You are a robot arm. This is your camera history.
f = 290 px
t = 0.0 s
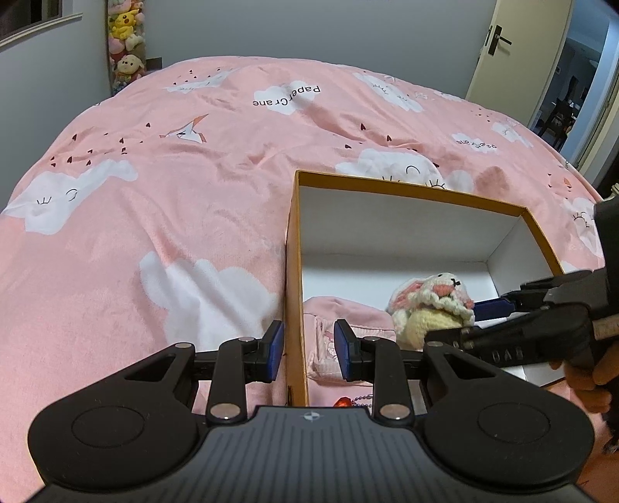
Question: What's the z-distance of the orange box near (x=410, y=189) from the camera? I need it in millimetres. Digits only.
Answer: 264

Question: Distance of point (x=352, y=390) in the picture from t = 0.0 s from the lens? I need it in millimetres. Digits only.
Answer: 217

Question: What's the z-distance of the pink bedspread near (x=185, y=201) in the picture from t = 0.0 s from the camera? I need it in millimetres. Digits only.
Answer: 299

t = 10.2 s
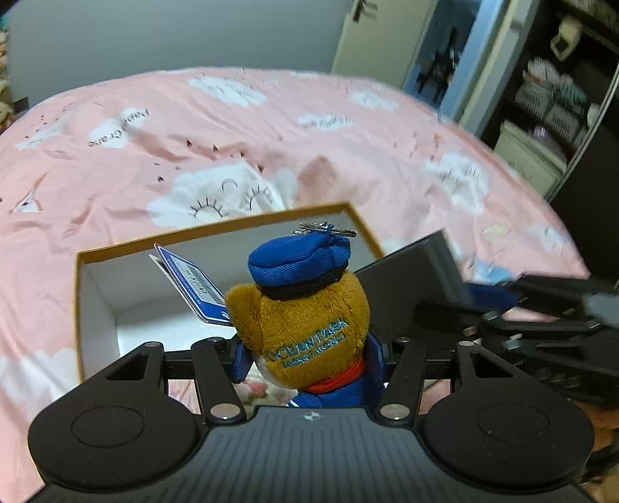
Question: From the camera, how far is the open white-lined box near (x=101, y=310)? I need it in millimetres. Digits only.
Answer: 236

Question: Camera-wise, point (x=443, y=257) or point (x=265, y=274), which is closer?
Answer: point (x=265, y=274)

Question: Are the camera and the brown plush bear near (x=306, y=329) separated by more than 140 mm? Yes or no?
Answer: no

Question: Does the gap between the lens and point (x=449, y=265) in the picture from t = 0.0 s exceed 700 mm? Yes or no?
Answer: no

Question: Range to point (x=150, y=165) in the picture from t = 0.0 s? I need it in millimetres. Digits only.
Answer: 352

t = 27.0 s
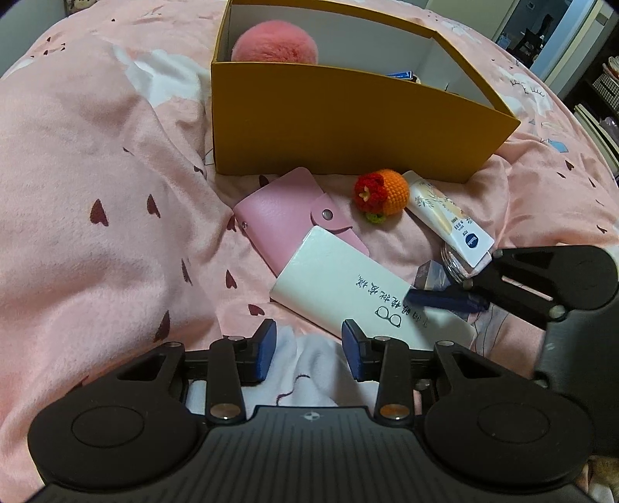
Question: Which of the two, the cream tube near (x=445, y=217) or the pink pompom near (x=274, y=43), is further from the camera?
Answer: cream tube

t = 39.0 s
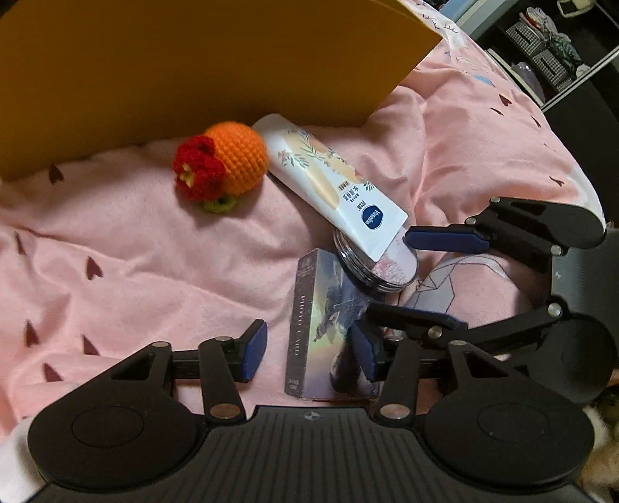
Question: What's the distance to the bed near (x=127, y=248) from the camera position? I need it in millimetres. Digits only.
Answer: 133

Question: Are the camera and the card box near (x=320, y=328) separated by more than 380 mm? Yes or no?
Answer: no

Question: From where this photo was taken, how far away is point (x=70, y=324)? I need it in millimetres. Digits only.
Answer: 109

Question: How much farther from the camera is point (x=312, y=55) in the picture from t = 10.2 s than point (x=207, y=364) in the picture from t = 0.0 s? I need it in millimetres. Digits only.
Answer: 1611

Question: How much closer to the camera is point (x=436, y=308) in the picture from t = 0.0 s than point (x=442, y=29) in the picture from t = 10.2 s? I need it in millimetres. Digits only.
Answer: 3045

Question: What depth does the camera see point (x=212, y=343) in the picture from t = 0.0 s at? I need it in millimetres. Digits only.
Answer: 210

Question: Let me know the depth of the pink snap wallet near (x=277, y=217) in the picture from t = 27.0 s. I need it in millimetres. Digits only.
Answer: 233

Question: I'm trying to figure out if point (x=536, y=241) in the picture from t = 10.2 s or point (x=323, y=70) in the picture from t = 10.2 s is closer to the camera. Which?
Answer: point (x=536, y=241) in the picture from t = 10.2 s

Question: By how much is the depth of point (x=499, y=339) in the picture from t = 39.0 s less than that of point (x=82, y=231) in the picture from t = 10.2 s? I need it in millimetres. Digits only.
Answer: 199

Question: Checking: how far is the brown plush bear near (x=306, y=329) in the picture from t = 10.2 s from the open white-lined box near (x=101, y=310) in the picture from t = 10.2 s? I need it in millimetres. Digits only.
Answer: 249

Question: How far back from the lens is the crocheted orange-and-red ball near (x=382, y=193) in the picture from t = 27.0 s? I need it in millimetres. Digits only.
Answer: 231

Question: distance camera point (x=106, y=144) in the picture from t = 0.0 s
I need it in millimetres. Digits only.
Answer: 410

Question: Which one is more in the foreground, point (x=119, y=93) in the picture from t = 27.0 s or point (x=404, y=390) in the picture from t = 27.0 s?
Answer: point (x=404, y=390) in the picture from t = 27.0 s

